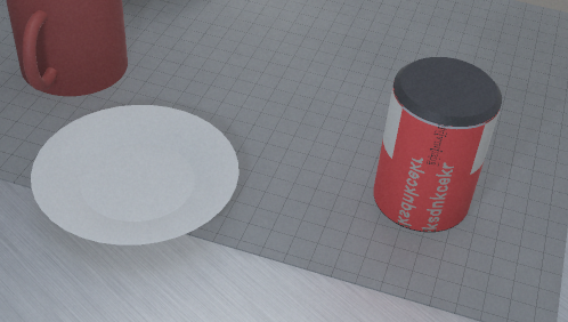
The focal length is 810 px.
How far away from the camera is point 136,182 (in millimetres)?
611

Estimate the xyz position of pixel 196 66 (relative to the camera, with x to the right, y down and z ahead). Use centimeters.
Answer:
(-7.7, -8.3, 72.8)

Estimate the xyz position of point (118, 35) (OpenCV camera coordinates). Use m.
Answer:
(-0.137, -0.103, 0.682)

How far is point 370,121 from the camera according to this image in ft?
2.253

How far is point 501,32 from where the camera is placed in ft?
2.627

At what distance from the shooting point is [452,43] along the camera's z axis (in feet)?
2.561

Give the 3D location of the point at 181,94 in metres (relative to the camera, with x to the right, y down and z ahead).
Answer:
(-0.087, -0.057, 0.698)

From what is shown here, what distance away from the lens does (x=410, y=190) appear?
568mm

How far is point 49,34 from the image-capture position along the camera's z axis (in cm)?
64.6

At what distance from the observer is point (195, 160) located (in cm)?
62.9

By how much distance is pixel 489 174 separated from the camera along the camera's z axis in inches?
25.48

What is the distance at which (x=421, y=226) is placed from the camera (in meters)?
0.587
